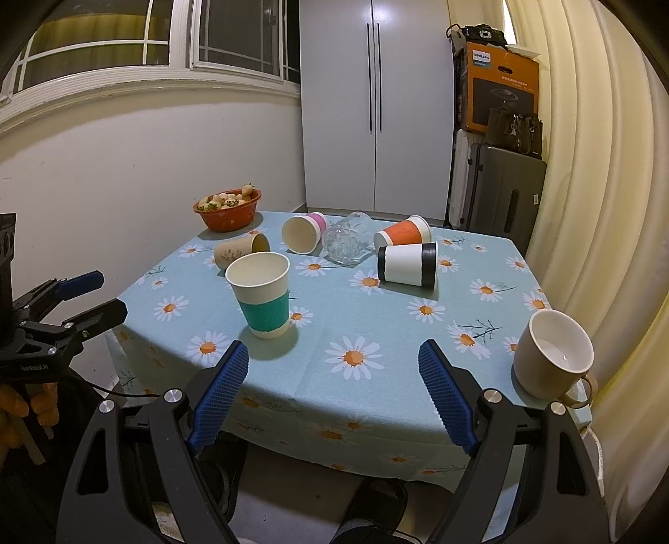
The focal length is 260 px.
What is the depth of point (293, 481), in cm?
45.9
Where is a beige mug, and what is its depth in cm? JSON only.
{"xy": [235, 248], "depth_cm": 41.0}
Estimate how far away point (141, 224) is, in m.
0.647
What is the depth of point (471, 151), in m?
1.099
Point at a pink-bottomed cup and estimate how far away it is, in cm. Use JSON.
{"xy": [303, 231], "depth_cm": 47.4}
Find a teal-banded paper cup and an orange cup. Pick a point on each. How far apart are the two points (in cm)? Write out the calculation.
Teal-banded paper cup: pixel (266, 310), depth ~ 28.2 cm
Orange cup: pixel (414, 229), depth ~ 44.0 cm
Offset in the image plane ~ 25.5 cm
Depth offset = 44.0 - 28.2 = 15.8 cm
Distance = sqrt(offset in the image plane**2 + depth offset**2) = sqrt(25.5**2 + 15.8**2) = 30.0 cm
